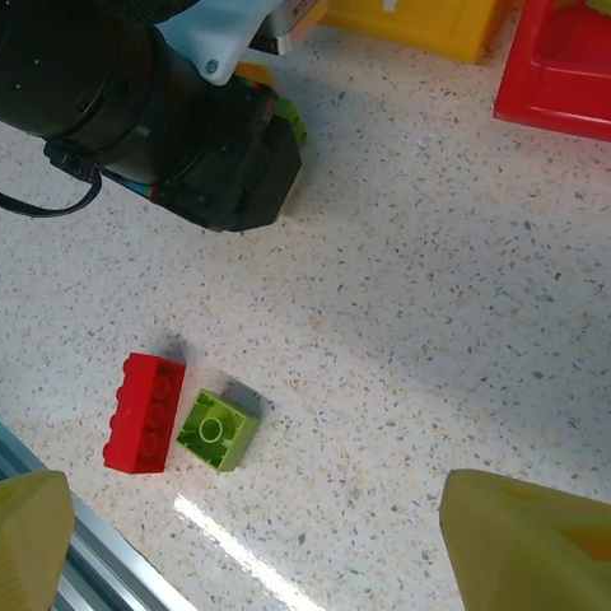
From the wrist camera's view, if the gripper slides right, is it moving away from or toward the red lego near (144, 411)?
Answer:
away from
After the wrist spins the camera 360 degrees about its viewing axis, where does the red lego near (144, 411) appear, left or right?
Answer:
left
